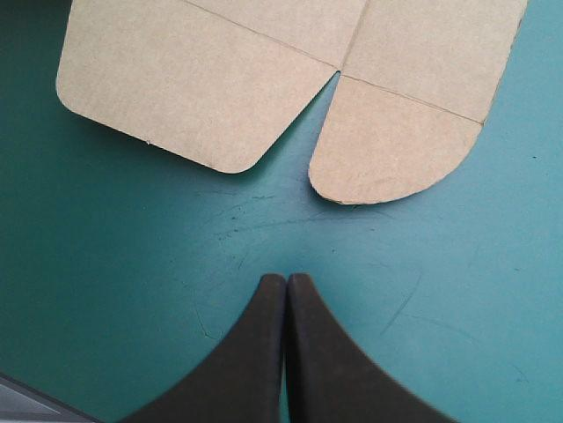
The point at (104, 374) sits twenty-six centimetres from the camera.
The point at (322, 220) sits twenty-six centimetres from the camera.
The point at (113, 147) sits twenty-eight centimetres from the camera.
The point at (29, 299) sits twenty-seven centimetres from the camera.
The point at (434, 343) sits twenty-five centimetres from the camera.
